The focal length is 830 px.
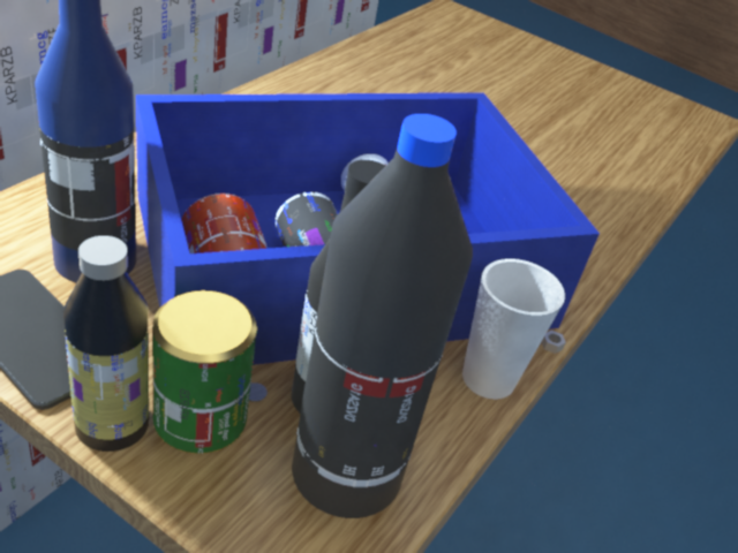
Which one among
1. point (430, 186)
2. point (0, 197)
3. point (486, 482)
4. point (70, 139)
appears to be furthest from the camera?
point (486, 482)

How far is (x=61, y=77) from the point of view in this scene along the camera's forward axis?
64.0 cm

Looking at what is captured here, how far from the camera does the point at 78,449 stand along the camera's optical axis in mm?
627

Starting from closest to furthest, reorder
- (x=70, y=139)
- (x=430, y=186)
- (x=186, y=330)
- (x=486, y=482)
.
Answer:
(x=430, y=186) < (x=186, y=330) < (x=70, y=139) < (x=486, y=482)

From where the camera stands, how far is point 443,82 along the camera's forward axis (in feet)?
3.961

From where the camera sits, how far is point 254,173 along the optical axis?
891 millimetres

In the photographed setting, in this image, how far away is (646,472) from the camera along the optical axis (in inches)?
66.86

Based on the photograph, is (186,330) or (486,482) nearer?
(186,330)

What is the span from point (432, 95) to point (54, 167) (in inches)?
16.23

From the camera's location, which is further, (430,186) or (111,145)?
(111,145)

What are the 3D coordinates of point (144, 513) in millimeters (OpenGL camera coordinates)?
(-162, -171, -596)

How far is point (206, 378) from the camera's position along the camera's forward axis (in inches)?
22.95

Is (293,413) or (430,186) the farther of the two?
(293,413)

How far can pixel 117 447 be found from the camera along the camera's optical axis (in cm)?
62.9

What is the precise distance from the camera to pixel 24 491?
1.373 meters

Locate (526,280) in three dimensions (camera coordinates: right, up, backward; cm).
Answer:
(13.7, -0.4, -71.8)

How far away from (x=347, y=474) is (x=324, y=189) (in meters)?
0.425

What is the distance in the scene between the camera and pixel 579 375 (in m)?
1.889

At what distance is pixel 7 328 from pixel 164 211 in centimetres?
17.1

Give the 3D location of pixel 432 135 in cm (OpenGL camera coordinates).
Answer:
(3.5, 7.7, -45.0)

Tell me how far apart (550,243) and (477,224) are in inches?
8.07

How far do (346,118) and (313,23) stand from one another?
0.600 meters

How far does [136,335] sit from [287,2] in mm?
898
